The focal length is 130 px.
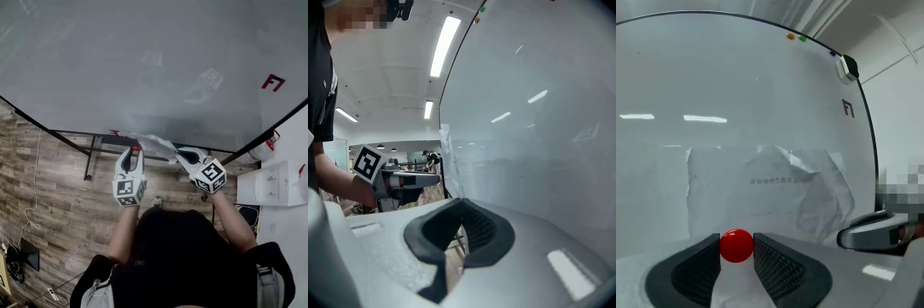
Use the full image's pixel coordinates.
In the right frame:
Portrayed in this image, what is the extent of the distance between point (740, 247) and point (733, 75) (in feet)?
1.072

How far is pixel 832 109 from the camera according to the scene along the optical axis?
375 mm

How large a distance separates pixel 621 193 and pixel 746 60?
1.372 ft

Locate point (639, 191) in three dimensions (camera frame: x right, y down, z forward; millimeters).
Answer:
(-227, 61, 146)

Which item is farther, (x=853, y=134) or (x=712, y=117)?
(x=853, y=134)

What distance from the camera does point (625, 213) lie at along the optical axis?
124mm

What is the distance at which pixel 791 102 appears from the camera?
316 millimetres

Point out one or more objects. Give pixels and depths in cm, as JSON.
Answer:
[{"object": "red ball magnet", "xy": [735, 246], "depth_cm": 8.6}]

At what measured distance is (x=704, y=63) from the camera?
0.836ft

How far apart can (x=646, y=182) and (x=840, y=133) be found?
47.7 centimetres

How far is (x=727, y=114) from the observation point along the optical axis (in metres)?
0.246

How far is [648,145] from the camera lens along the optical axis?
0.563ft

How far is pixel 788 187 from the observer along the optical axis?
0.226 meters

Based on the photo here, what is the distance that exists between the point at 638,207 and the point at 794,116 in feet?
1.241

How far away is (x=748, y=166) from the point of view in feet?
0.694

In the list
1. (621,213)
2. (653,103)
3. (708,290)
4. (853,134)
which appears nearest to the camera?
(708,290)

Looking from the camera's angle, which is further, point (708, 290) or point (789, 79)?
point (789, 79)

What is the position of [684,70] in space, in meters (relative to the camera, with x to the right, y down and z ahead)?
(-0.181, -0.202, 0.232)
